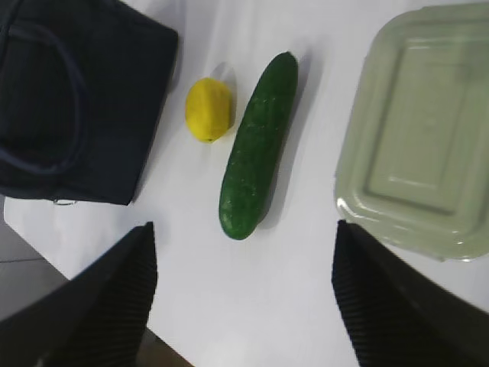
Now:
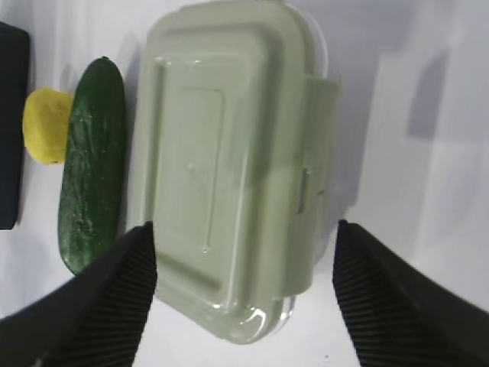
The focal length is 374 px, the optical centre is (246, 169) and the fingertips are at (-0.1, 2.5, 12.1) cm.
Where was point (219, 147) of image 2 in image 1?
[464, 108]
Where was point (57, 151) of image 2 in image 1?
[216, 131]
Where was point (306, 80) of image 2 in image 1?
out of view
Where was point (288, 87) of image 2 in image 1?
out of view
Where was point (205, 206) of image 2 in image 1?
[440, 154]
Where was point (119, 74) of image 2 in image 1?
[297, 67]
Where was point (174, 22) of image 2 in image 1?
[423, 17]
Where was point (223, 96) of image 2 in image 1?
[470, 70]
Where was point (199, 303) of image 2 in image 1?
[423, 228]
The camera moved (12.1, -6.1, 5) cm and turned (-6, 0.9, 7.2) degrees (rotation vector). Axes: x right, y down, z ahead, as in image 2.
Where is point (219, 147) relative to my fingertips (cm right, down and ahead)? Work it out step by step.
In image 1: (464, 108)
Lens distortion: small
With the camera's turn undone = (464, 108) rotated by (6, -0.9, -7.2) degrees = (450, 40)
Disparity in x = 450 - 219 = 231 px
Pixels from centre = 450 - 246 = 204 px
Depth = (focal length · move right - pixels from centre · move ahead) / disparity = (374 · 12.1 - 204 · 5) / 231 = (4525.4 - 1020) / 231 = 3505.4 / 231 = 15.2 cm
Right of the camera = (x - centre x) · depth / focal length = (219 - 246) · 15.2 / 374 = -1.1 cm
Down from the camera = (y - centre y) · depth / focal length = (147 - 169) · 15.2 / 374 = -0.9 cm
Offset = (right, down, depth) - fingertips = (-1.1, -0.9, 15.2) - (-0.1, 2.5, 12.1) = (-1.0, -3.4, 3.1) cm
Between the fingers? no
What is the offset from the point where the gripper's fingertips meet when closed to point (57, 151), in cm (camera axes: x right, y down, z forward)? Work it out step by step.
In image 1: (216, 131)
Lens distortion: small
With the camera's turn undone = (216, 131) rotated by (6, -0.9, -7.2) degrees = (202, 95)
Disparity in x = 202 - 57 = 145 px
Pixels from centre = 202 - 246 = -44 px
Depth = (focal length · move right - pixels from centre · move ahead) / disparity = (374 · 12.1 - (-44) · 5) / 145 = (4525.4 - (-220)) / 145 = 4745.4 / 145 = 32.7 cm
Right of the camera ≈ -16.4 cm
Down from the camera ≈ -1.6 cm
Offset = (right, down, depth) - fingertips = (-16.4, -1.6, 32.7) - (-0.1, 2.5, 12.1) = (-16.3, -4.1, 20.6) cm
Between the fingers? no
